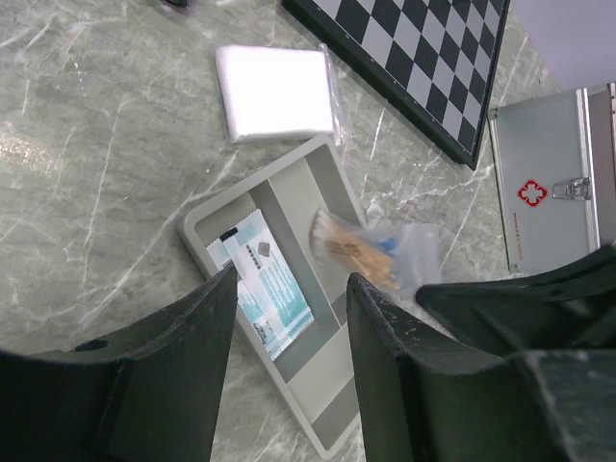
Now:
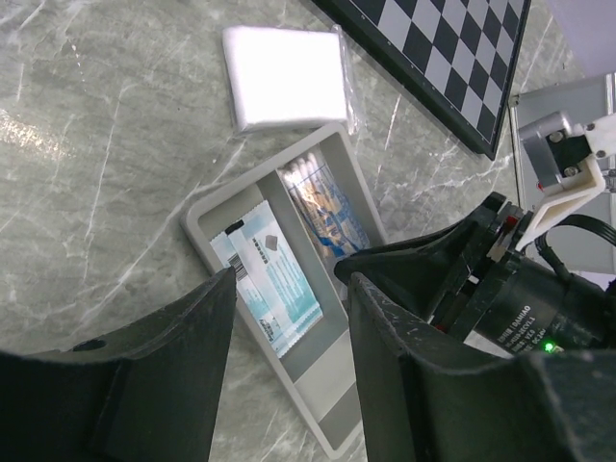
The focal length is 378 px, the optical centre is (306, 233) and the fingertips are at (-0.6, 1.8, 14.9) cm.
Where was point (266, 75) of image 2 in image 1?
[256, 90]
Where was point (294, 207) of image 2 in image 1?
[285, 215]
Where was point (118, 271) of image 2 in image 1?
[116, 276]
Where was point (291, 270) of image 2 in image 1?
[283, 276]
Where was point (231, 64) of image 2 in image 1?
[223, 79]
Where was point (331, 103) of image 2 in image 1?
[318, 116]
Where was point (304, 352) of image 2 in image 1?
[296, 355]
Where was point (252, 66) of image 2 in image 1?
[244, 81]
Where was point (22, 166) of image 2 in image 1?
[26, 176]
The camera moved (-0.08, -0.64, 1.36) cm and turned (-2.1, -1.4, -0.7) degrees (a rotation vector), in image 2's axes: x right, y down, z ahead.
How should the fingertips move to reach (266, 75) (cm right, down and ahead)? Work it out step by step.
In image 1: (256, 90)
Lens distortion: small
Without the rotation = (256, 90) rotated by (2.1, 1.4, 0.7) degrees = (267, 74)
Disparity in x = 267 − 266 = 1 px, too small to triangulate
Depth ≈ 26.3 cm
Right of the camera = (x − centre x) × depth / focal length = (266 − 306) × 26.3 / 378 = -2.8 cm
Down from the camera = (y − centre y) × depth / focal length = (75 − 233) × 26.3 / 378 = -11.0 cm
Offset = (right, down, depth) − fingertips = (-2.8, -11.0, 26.3) − (-0.6, 1.8, 14.9) = (-2.2, -12.8, 11.4) cm
Between the fingers? no
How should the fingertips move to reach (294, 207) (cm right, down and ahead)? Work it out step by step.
In image 1: (285, 215)
Lens distortion: small
Without the rotation = (285, 215) rotated by (2.1, 1.4, 0.7) degrees = (295, 201)
Disparity in y = 201 − 207 = -6 px, too small to triangulate
Depth ≈ 26.6 cm
Right of the camera = (x − centre x) × depth / focal length = (294 − 306) × 26.6 / 378 = -0.8 cm
Down from the camera = (y − centre y) × depth / focal length = (207 − 233) × 26.6 / 378 = -1.8 cm
Offset = (right, down, depth) − fingertips = (-0.8, -1.8, 26.6) − (-0.6, 1.8, 14.9) = (-0.2, -3.6, 11.7) cm
Between the fingers? no
